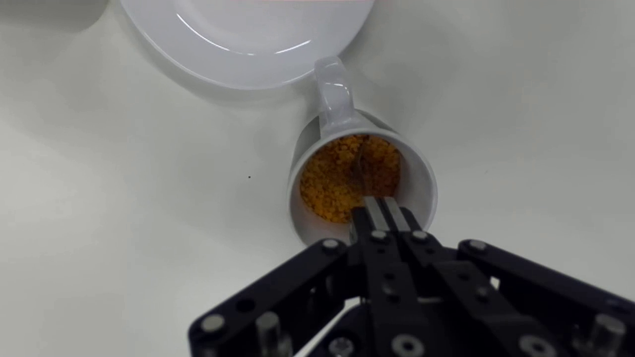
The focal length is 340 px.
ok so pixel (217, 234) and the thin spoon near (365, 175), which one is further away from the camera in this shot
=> pixel (217, 234)
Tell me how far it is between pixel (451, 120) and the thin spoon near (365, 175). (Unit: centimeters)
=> 9.8 cm
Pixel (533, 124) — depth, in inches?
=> 11.3 in
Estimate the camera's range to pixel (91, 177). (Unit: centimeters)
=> 29.6 cm
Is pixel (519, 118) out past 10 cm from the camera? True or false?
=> true
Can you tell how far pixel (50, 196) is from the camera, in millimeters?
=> 301 mm
